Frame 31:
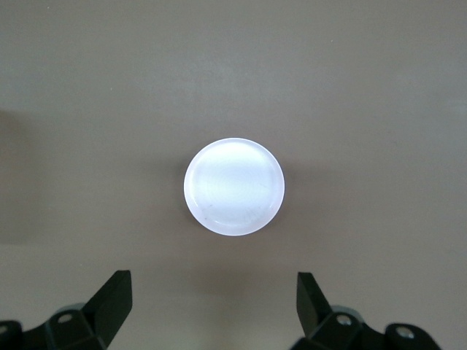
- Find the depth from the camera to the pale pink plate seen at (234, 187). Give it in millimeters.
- The pale pink plate seen at (234, 187) sits about 531 mm away.
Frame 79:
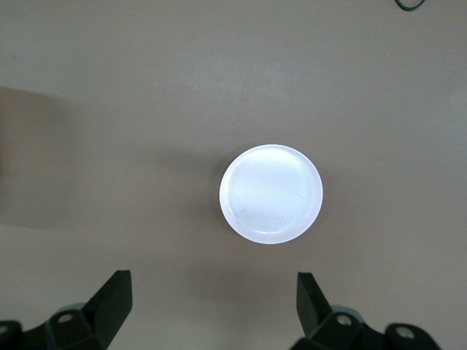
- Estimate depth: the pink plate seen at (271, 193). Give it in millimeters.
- Roughly 518 mm from the viewpoint.
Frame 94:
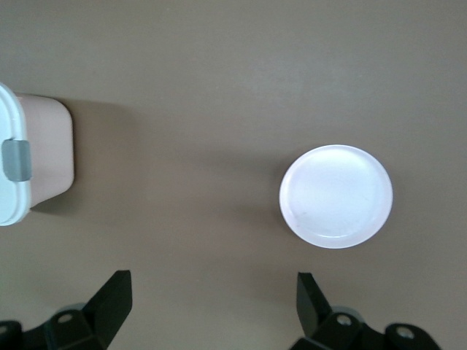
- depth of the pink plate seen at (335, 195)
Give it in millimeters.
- It's roughly 494 mm from the lens.
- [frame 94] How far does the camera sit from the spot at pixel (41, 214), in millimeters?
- The depth is 633 mm.
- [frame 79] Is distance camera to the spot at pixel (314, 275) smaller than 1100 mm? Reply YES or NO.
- YES
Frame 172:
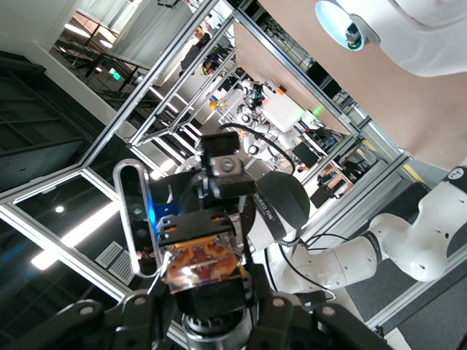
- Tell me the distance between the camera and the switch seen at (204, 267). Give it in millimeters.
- About 126 mm from the camera.
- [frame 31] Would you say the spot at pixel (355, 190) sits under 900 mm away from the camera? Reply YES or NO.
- YES
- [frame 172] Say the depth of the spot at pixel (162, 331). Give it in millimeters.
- 124 mm.
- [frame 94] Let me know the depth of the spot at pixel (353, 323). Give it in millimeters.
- About 101 mm.
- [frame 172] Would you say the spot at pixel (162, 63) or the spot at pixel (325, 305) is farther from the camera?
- The spot at pixel (162, 63) is the farther one.
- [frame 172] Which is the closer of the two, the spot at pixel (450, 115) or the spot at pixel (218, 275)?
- That would be the spot at pixel (218, 275).
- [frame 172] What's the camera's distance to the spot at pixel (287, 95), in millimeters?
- Depth: 2555 mm.
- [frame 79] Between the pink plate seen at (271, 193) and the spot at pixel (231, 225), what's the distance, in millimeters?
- About 93 mm.
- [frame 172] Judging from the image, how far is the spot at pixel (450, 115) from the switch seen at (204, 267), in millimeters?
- The distance is about 911 mm.
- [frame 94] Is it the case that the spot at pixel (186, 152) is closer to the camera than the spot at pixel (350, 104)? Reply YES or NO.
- NO
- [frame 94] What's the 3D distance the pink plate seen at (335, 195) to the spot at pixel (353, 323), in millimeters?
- 415 mm or so.
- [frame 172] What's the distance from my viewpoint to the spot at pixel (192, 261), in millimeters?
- That's 126 mm.
